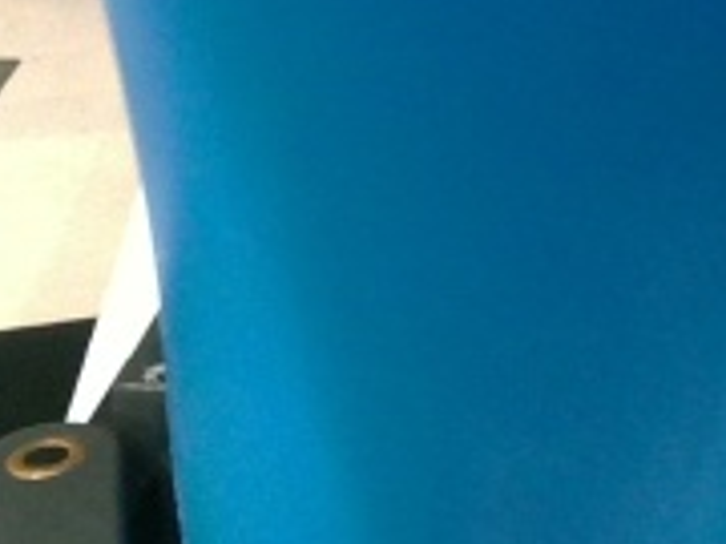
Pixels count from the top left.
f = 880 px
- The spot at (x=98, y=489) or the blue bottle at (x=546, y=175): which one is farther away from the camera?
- The more distant is the spot at (x=98, y=489).
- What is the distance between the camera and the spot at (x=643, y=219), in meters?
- 0.045 m or so.
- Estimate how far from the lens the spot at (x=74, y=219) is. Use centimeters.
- Somewhere near 142.3 cm.
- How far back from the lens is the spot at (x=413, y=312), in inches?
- I'd estimate 1.9 in.
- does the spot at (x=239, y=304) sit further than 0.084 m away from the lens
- no
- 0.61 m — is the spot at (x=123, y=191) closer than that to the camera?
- no
